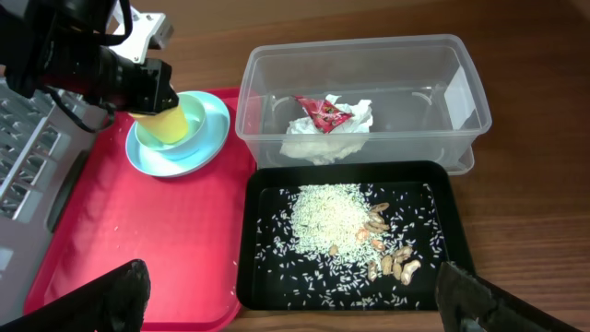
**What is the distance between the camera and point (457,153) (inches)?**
15.7 in.

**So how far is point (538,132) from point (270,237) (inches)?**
16.9 in.

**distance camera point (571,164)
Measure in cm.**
41.4 cm.

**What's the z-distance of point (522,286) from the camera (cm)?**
34.4 cm.

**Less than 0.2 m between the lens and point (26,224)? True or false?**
False.

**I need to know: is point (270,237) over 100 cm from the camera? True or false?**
False.

